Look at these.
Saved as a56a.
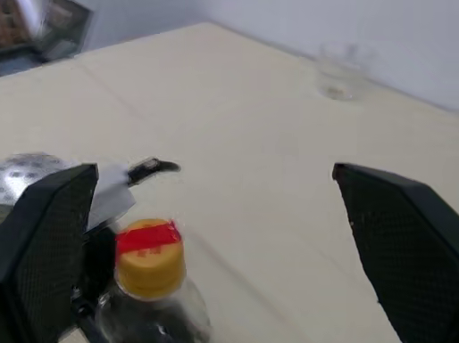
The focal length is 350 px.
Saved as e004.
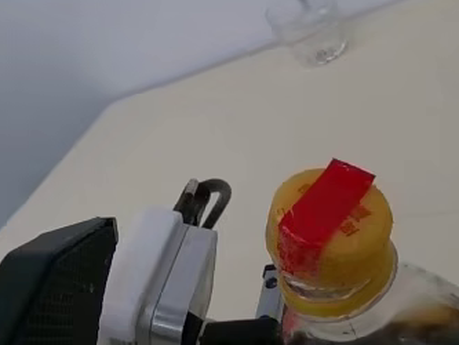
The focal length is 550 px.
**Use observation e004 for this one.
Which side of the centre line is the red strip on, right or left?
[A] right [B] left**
[A] right

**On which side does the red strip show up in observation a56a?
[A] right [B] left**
[B] left

